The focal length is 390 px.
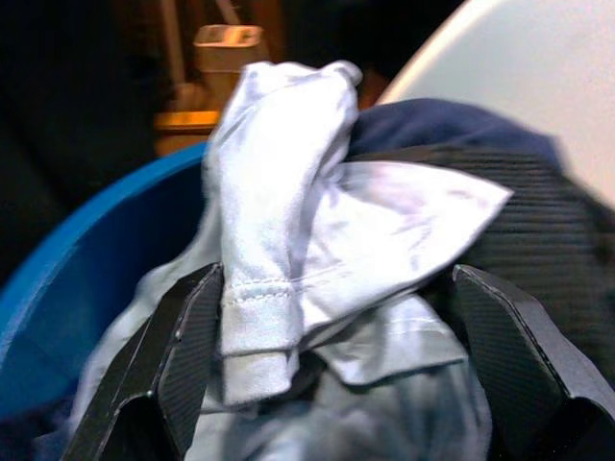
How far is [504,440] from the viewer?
88 mm

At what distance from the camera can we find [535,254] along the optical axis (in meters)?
0.139

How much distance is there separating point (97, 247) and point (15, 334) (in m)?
0.056

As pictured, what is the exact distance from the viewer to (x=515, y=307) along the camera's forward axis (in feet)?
0.282

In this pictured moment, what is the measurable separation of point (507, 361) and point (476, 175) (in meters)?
0.098

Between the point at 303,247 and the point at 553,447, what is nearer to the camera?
the point at 553,447

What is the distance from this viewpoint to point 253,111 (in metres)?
0.131

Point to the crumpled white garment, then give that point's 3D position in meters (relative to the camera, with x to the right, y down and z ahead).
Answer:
[279,220], at (-0.009, -0.002, 0.117)

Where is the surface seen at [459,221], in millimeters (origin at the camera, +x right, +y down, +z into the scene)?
(55, -2, 142)

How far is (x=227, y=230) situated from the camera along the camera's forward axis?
0.106m

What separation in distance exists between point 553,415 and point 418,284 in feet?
0.214

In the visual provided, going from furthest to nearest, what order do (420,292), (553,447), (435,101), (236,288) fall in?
1. (435,101)
2. (420,292)
3. (236,288)
4. (553,447)

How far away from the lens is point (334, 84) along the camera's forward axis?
0.571 ft

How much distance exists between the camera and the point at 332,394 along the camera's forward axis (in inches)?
5.16

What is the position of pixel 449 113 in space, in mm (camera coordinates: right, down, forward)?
(78, -62, 214)

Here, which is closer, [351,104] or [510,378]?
[510,378]

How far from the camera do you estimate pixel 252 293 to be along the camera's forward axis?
4.13 inches

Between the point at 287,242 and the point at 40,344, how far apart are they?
0.138m
